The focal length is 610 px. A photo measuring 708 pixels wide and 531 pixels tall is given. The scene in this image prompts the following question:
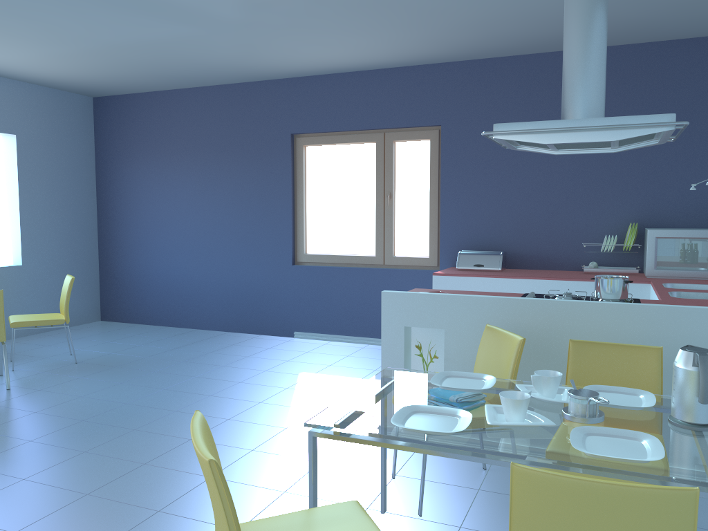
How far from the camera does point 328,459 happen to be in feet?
9.96

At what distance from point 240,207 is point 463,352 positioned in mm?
3618

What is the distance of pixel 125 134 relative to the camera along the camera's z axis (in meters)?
6.64

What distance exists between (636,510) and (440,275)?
363cm

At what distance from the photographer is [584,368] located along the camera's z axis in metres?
2.45

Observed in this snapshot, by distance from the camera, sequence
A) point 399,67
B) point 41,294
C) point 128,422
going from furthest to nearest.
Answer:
1. point 41,294
2. point 399,67
3. point 128,422

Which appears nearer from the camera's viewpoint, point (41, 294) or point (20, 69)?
point (20, 69)

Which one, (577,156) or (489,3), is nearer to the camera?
(489,3)

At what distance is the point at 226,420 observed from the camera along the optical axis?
361 cm

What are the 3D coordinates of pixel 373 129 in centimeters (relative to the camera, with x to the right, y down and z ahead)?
(17, -124, 558)

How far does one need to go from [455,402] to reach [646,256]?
9.89 ft

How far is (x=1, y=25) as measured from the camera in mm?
4212

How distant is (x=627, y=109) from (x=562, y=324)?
258 cm

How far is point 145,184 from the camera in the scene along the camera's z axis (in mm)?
6592

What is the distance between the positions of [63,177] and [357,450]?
16.1 ft

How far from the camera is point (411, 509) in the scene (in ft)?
8.27

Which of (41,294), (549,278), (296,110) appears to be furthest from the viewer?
(41,294)

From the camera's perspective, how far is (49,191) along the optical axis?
630 cm

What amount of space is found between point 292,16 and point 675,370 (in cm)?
324

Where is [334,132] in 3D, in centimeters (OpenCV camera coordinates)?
(-18, -125, 575)

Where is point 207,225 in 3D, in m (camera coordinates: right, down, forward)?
(-1.51, -0.41, 6.32)

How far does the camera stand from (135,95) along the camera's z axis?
6549 millimetres

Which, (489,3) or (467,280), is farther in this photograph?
(467,280)
